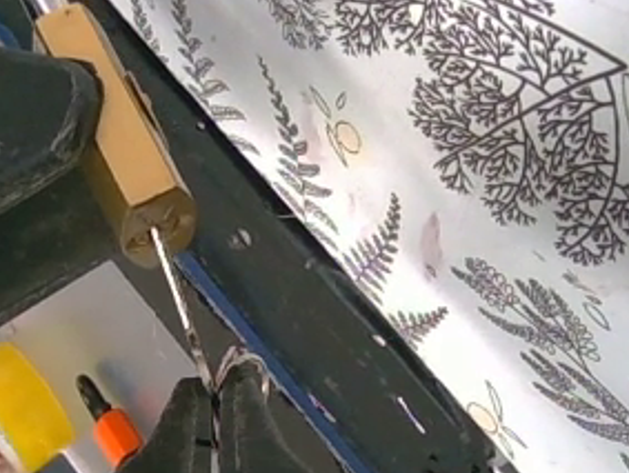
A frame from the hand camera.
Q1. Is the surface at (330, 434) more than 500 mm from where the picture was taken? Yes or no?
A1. no

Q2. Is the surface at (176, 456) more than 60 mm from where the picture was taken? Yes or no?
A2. yes

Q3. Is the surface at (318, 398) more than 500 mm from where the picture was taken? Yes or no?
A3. no

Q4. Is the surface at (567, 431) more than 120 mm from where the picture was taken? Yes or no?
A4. yes

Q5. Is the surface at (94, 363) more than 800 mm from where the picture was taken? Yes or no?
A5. no

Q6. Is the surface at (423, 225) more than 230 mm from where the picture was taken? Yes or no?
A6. no

